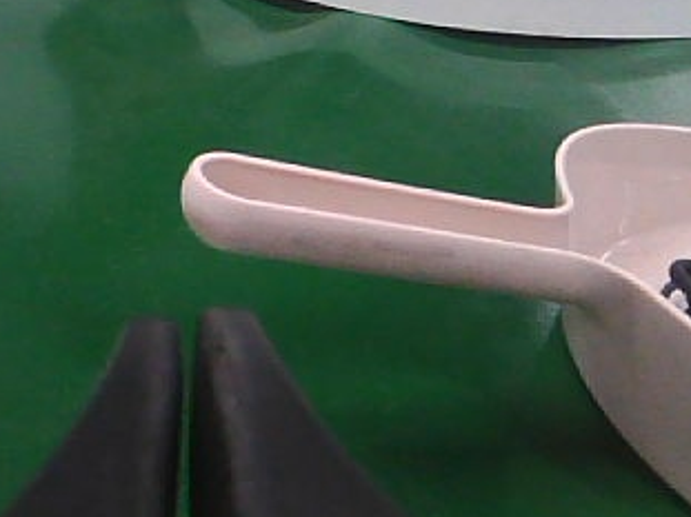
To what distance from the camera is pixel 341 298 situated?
1.361 feet

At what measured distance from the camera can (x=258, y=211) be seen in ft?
0.948

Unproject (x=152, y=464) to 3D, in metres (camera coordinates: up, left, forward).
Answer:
(-0.016, 0.015, 0.087)

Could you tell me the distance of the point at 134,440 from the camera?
9.0 cm

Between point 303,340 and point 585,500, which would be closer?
point 585,500

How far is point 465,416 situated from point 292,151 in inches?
7.50

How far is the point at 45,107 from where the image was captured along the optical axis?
543 mm

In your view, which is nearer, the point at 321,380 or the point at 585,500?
the point at 585,500

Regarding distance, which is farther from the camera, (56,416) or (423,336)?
(423,336)

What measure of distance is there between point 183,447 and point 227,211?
0.182m

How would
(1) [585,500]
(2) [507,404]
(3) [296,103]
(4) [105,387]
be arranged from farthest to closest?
(3) [296,103], (2) [507,404], (1) [585,500], (4) [105,387]

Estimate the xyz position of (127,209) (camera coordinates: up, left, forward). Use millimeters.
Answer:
(20, 92, 460)

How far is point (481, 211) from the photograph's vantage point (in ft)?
1.097

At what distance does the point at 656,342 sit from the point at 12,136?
0.320m

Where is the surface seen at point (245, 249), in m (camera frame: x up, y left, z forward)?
(0.002, 0.026, 0.295)

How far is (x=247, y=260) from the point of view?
0.433 meters

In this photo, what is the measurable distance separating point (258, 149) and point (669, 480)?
0.807 ft

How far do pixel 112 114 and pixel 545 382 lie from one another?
10.36 inches

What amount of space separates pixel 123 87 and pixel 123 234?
0.150 meters

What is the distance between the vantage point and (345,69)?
0.603 metres

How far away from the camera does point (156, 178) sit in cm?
48.5

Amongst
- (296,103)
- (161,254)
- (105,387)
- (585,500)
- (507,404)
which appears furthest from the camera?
(296,103)

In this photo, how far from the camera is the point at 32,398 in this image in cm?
35.4
